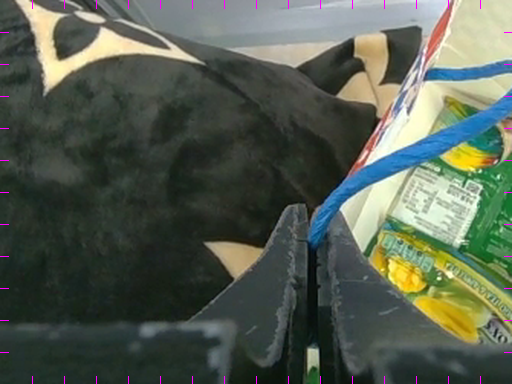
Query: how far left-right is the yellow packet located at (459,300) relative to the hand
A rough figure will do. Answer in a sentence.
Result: I'd say 4 in right.
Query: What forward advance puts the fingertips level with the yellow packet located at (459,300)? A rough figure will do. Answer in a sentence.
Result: It's 4 in.
